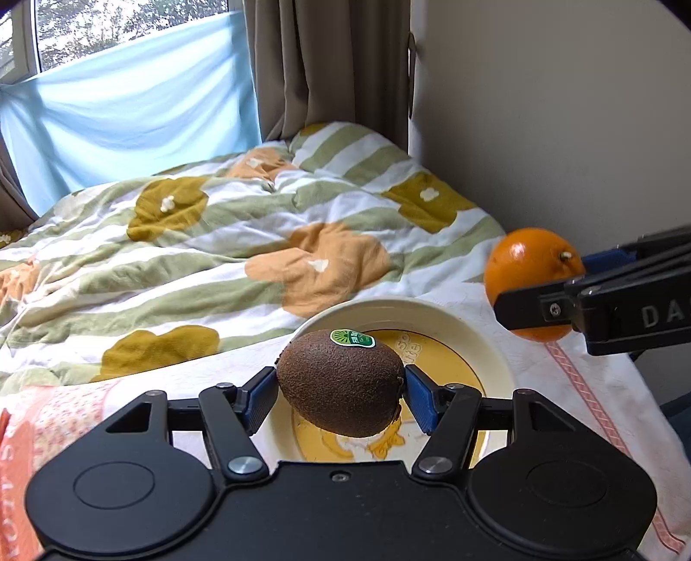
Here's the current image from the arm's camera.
the spot at (328, 383) distance from lens:
12 cm
the spot at (158, 350) distance to camera:
49 cm
Euclidean distance the spot at (214, 103) to the spot at (346, 150):
64 cm
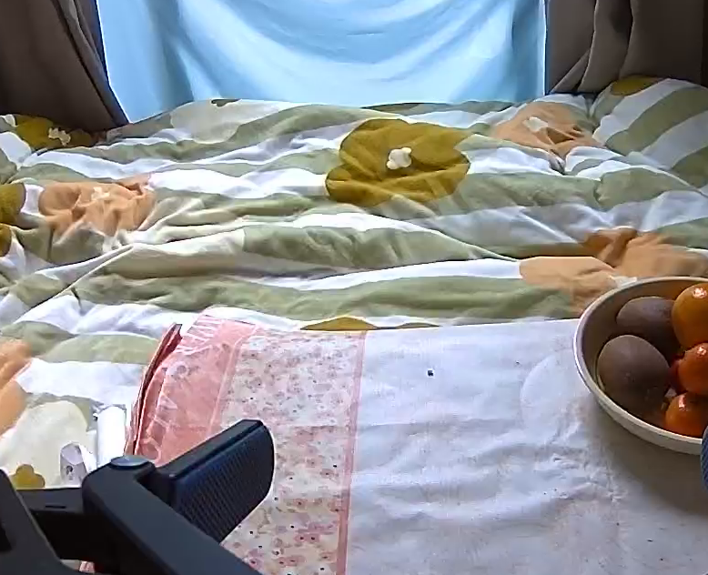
the spot at (639, 219) distance from lens:
96 cm
the spot at (177, 410) distance to camera:
52 cm
Euclidean distance the spot at (632, 377) to the spot at (104, 47):
158 cm
